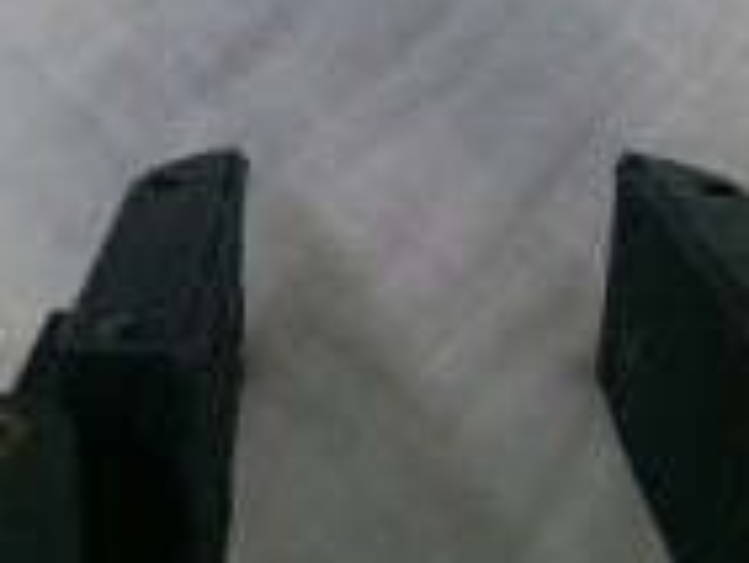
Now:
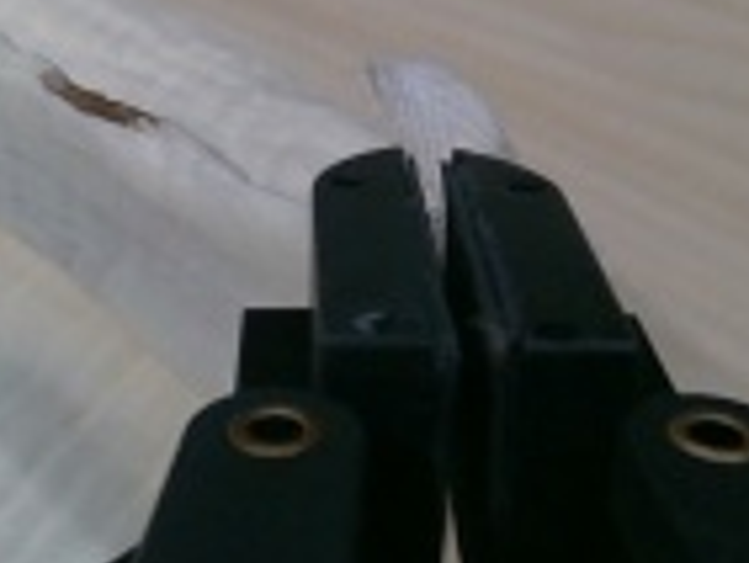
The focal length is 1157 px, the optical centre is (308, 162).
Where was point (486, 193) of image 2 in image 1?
on the gripper
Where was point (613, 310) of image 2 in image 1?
on the gripper
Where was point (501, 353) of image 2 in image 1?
on the gripper
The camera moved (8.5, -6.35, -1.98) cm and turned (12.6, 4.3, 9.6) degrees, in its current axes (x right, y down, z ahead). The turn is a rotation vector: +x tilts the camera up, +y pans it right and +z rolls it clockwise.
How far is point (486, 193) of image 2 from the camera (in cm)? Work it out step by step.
Match in image 1: it moves with the camera, so can't triangulate
Depth by eye ≈ 9.3 cm
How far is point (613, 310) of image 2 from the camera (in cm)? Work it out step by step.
Match in image 1: it moves with the camera, so can't triangulate
Depth by eye ≈ 7.7 cm
